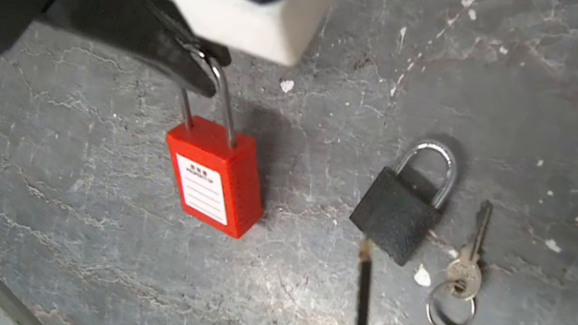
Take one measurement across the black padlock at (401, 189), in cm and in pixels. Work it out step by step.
True size ≈ 3.1 cm
Edge pixels: (379, 173), (439, 217)
Apparent size = √((439 − 379)² + (217 − 173)²) = 74 px
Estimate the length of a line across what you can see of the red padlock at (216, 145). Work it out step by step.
True size ≈ 3.9 cm
Edge pixels: (173, 157), (251, 137)
Apparent size = √((251 − 173)² + (157 − 137)²) = 81 px
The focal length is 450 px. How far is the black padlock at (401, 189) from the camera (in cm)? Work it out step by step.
Depth = focal length × true size ÷ apparent size = 450 × 3.1 ÷ 74 = 18.9 cm
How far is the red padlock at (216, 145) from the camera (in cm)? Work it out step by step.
Depth = focal length × true size ÷ apparent size = 450 × 3.9 ÷ 81 = 21.7 cm
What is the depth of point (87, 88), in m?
0.290
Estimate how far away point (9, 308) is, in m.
0.306
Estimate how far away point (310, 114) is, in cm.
22.8
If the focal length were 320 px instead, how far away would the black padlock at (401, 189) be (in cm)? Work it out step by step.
Depth = focal length × true size ÷ apparent size = 320 × 3.1 ÷ 74 = 13.4 cm
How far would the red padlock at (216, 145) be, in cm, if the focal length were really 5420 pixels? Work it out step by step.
Depth = focal length × true size ÷ apparent size = 5420 × 3.9 ÷ 81 = 261.0 cm
